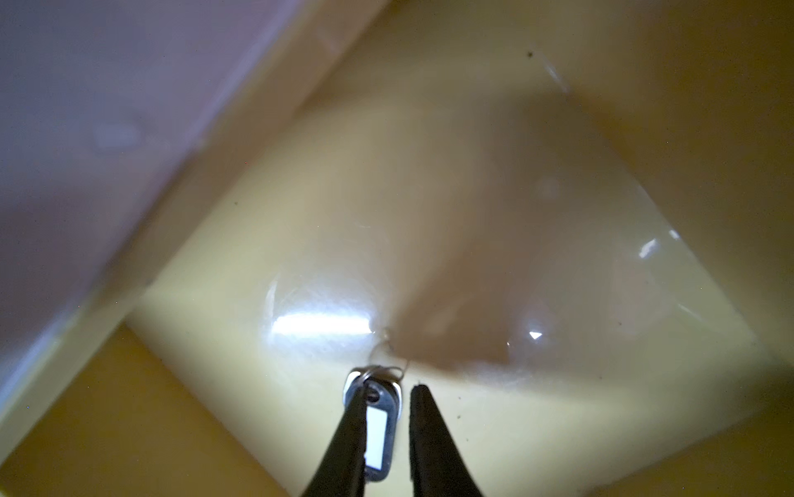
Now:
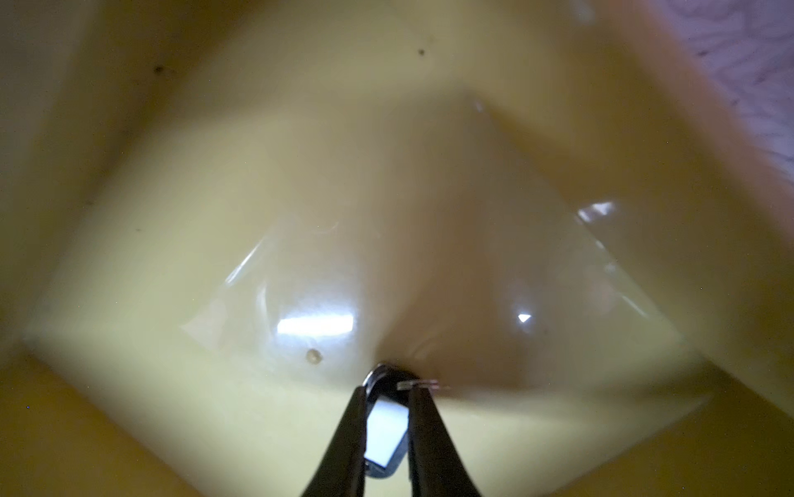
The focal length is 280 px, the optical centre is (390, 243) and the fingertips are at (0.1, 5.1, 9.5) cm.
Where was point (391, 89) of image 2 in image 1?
[498, 86]
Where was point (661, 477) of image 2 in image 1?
[726, 474]
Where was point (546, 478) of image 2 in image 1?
[601, 468]
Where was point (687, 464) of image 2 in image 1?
[754, 462]
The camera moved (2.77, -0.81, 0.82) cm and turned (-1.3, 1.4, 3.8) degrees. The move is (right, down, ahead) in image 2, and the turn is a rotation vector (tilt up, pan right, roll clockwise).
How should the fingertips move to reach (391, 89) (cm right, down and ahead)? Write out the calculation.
Same point in image 1: (498, 86)
Lens distortion: small
With the camera's turn undone = (498, 86) rotated by (1.3, -1.4, -3.8) degrees = (481, 72)
Disparity in x = 481 - 391 = 90 px
Pixels from centre = 481 - 390 = 91 px
Depth = (focal length * move right - pixels from centre * move ahead) / disparity = (280 * 2.77 - 91 * 0.82) / 90 = (775.6 - 74.62) / 90 = 700.98 / 90 = 7.8 cm
Right of the camera ~ 0.0 cm
Down from the camera ~ -4.0 cm
Offset = (right, down, depth) - fingertips = (0.0, -4.0, 7.8) - (0.1, 5.1, 9.5) = (-0.1, -9.1, -1.7) cm
Between the fingers? no
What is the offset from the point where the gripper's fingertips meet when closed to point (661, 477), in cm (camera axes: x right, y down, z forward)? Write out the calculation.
Same point in image 1: (726, 474)
Lens distortion: small
With the camera's turn undone = (726, 474) rotated by (1.3, -1.4, -3.8) degrees = (718, 436)
Disparity in x = 718 - 661 = 57 px
Pixels from centre = 718 - 390 = 328 px
Depth = (focal length * move right - pixels from centre * move ahead) / disparity = (280 * 2.77 - 328 * 0.82) / 57 = (775.6 - 268.96) / 57 = 506.64 / 57 = 8.9 cm
Right of the camera ~ 8.6 cm
Down from the camera ~ 6.9 cm
Offset = (right, down, depth) - fingertips = (8.6, 6.9, 8.9) - (0.1, 5.1, 9.5) = (8.5, 1.8, -0.6) cm
Between the fingers? no
